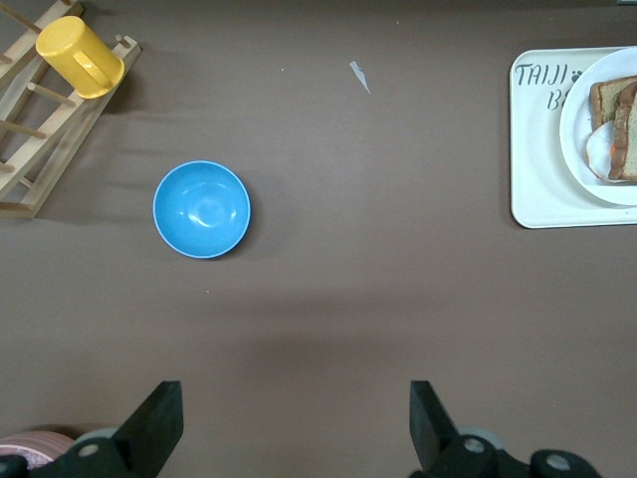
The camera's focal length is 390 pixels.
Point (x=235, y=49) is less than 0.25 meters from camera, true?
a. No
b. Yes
a
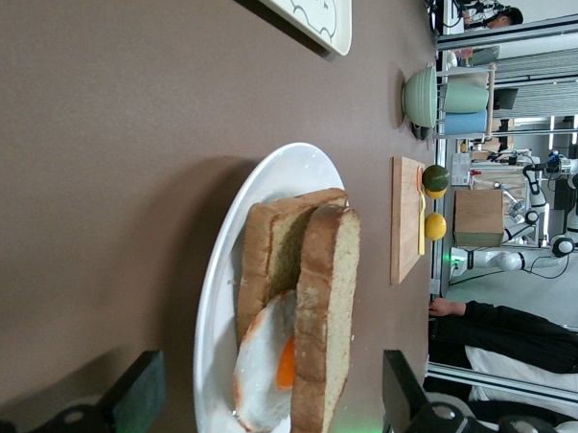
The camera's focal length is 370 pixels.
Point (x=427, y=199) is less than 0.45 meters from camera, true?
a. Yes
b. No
b
